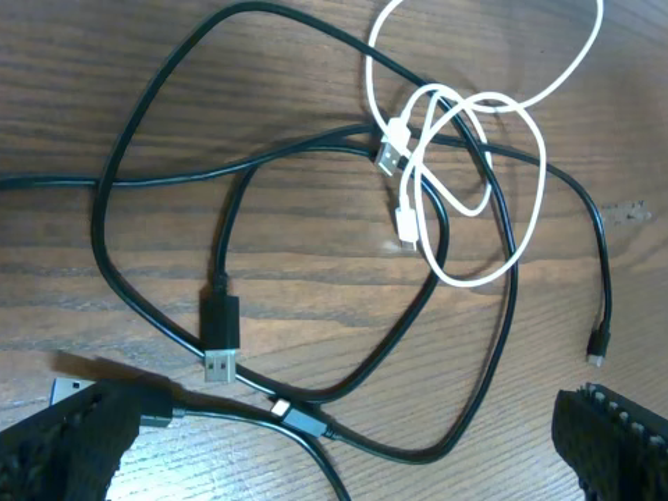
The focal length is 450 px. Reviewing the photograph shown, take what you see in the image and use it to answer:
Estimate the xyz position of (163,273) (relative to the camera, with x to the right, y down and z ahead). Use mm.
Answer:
(-68, 9, 182)

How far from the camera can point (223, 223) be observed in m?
0.195

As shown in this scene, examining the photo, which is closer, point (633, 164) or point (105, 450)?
point (105, 450)

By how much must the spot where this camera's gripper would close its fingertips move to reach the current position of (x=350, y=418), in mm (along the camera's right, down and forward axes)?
(5, 47, 121)

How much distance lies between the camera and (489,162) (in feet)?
0.893

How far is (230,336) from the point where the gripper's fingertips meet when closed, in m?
0.100

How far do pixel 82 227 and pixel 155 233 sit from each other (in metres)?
0.025

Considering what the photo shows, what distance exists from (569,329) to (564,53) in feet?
0.649

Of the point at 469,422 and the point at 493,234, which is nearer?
the point at 469,422

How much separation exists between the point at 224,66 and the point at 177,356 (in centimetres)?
12.6

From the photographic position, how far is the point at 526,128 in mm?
294

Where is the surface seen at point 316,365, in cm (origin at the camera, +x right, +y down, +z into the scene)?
(-0.8, 5.3, 21.0)

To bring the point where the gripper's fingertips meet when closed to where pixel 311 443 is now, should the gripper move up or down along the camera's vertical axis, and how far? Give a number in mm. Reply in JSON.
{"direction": "down", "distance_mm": 53}

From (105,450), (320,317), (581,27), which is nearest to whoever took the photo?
(105,450)

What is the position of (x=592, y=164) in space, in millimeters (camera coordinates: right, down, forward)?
(191, -63, 326)

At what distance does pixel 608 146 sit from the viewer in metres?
0.339

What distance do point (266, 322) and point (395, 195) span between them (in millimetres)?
96

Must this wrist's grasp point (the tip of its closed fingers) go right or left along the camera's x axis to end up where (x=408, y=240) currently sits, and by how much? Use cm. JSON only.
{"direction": "right", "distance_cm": 3.7}

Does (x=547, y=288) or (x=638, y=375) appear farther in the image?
(x=638, y=375)

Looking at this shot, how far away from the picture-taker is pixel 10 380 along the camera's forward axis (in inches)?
6.14

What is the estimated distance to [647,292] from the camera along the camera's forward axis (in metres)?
0.351

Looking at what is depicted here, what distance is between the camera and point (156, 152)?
7.24 inches

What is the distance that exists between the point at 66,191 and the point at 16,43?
0.055 metres

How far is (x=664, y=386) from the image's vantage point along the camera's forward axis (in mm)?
353

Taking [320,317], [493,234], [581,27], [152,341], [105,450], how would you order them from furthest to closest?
[581,27] → [493,234] → [320,317] → [152,341] → [105,450]

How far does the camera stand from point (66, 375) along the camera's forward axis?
0.164 m

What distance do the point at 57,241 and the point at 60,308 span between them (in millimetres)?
24
